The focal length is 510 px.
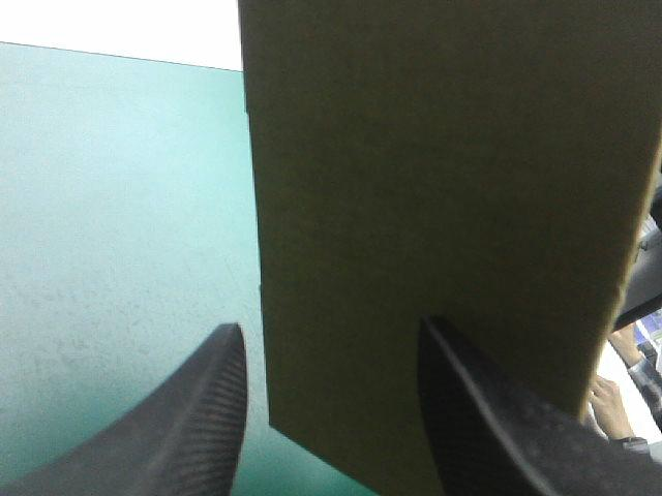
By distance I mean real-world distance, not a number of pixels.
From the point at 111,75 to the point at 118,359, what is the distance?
1.115 feet

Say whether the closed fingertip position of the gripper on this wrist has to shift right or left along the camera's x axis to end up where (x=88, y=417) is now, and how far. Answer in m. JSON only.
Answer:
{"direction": "left", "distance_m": 0.176}

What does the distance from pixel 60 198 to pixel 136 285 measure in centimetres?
10.3

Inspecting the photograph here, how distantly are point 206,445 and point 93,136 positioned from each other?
507mm

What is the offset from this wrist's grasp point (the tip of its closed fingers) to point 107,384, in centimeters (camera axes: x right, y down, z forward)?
(-17.2, 9.5, 28.0)

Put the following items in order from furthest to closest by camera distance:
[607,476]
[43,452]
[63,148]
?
[63,148] → [43,452] → [607,476]

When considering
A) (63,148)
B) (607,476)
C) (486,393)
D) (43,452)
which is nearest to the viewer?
(607,476)

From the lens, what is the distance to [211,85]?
2.299 ft

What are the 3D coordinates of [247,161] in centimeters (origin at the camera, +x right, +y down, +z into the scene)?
(-10.2, -7.8, 65.7)

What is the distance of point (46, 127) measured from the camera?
496 millimetres

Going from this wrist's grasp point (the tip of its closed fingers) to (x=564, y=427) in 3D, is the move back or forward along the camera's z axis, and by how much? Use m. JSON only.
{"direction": "back", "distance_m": 0.047}

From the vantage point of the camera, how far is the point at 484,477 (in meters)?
0.076

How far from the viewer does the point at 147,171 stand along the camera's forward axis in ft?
1.785

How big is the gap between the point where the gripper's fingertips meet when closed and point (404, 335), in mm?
24

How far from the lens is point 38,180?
0.460 m

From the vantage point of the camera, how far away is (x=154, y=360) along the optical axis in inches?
17.03

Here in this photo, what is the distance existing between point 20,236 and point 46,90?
7.04 inches

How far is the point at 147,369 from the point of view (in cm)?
42.5

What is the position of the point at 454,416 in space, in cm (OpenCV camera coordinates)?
(2.3, 3.5, 9.2)

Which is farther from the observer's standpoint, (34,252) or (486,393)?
(34,252)

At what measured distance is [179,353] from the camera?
44.9 cm

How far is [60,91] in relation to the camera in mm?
534

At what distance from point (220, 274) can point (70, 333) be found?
0.514 ft

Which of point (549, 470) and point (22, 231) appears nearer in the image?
point (549, 470)

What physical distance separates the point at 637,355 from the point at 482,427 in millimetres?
1611

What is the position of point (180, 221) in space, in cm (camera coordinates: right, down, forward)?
(-15.2, -0.1, 53.4)

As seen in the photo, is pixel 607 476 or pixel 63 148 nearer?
pixel 607 476
